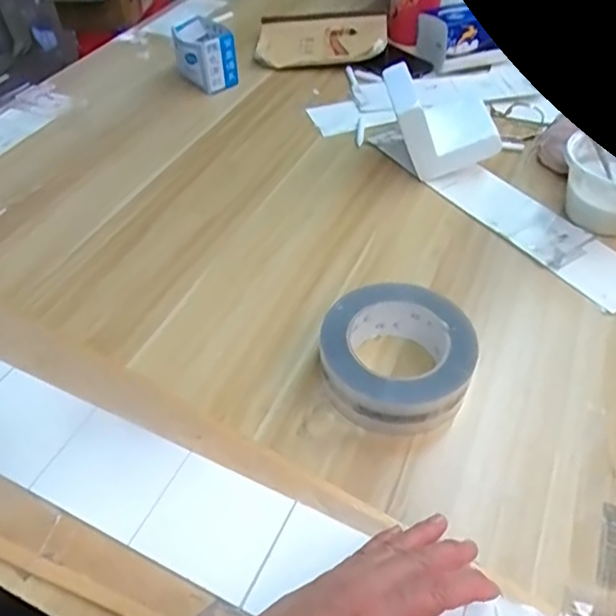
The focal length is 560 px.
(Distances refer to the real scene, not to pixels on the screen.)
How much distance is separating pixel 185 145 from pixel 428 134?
30.5cm

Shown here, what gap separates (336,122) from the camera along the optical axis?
73.0 cm

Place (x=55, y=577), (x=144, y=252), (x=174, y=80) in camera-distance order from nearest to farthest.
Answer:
(x=55, y=577)
(x=144, y=252)
(x=174, y=80)

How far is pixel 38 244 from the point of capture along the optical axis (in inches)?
23.26

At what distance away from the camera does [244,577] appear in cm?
36.1

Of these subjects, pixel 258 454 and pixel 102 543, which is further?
pixel 258 454

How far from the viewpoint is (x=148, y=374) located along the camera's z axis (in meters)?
0.475

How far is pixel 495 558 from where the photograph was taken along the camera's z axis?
36.7cm

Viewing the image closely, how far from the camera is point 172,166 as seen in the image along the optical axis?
67.4 cm

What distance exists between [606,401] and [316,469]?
242 mm

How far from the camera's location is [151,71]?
0.843 m

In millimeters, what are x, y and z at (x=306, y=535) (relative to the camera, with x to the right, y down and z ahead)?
(-1, 153, 375)

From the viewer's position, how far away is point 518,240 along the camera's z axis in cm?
58.0

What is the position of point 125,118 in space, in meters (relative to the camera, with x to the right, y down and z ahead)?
(-0.248, -0.258, 0.759)

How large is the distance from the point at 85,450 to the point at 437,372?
0.899 ft

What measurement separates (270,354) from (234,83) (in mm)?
487

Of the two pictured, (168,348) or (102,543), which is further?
(168,348)

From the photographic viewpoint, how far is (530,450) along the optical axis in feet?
1.392

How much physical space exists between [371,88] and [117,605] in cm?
70.1

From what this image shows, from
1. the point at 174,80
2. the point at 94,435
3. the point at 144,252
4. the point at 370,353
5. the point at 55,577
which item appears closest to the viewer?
the point at 55,577

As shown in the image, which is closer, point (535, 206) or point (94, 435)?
point (94, 435)

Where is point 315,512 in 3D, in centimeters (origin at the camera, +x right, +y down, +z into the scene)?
(0.5, 14.2, 38.8)

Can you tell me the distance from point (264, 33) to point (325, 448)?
28.09 inches
